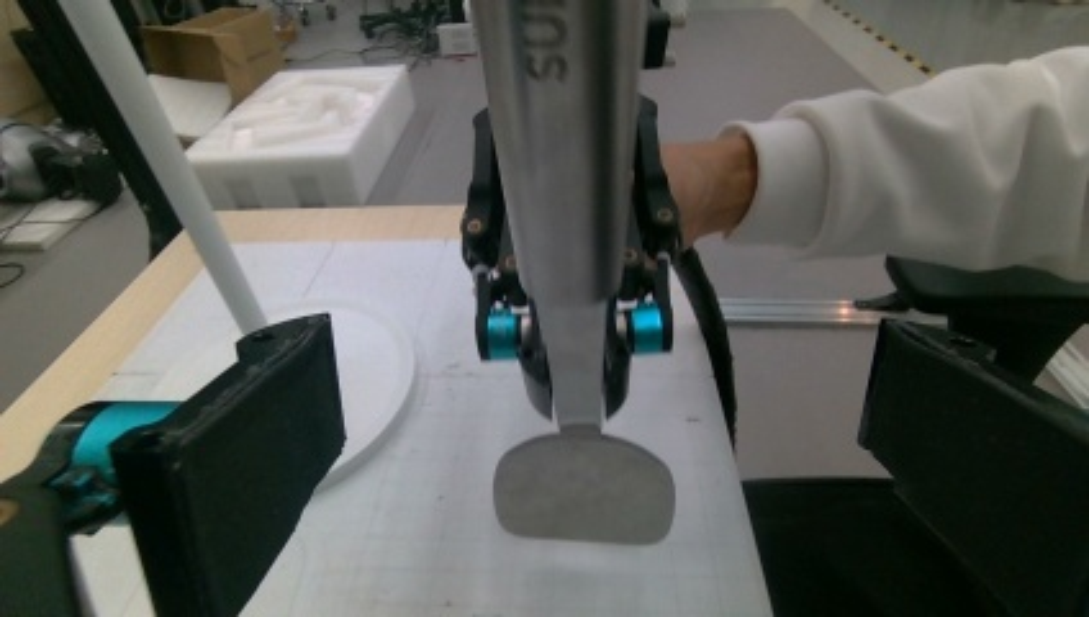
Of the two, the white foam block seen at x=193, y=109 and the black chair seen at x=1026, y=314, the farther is the white foam block.
